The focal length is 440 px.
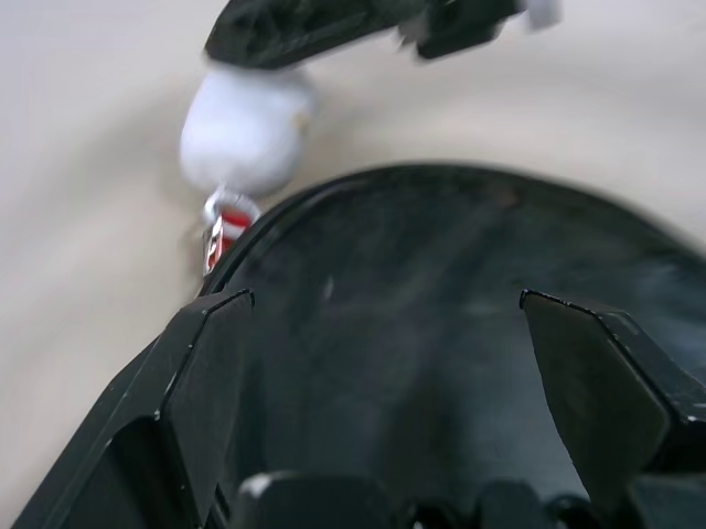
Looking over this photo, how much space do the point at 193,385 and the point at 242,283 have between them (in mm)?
88

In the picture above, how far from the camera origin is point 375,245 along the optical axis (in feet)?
0.561

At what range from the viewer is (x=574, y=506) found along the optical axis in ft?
0.177

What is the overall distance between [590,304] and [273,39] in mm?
136

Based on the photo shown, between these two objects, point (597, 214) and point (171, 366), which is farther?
point (597, 214)

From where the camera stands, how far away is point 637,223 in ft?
0.588

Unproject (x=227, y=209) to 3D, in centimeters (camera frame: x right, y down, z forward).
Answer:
(-4.8, -2.1, 16.5)

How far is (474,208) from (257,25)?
0.108 metres

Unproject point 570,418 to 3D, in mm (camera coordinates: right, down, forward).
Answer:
(40, 28, 80)

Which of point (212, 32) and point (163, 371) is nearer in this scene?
point (163, 371)

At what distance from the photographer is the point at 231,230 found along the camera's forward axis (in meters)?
0.160

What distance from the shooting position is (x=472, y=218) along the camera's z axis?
0.586 feet

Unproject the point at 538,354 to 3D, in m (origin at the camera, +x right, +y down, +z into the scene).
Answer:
(0.042, 0.020, 0.097)

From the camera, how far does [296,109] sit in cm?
17.2

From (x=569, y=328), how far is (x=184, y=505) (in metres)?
0.073

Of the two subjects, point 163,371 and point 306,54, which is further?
point 306,54

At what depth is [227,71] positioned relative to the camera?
166 mm

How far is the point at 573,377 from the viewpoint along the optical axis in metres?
0.080

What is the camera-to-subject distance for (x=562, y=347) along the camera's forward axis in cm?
8.6

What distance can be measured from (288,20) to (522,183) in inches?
4.53

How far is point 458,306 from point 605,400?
0.285 feet
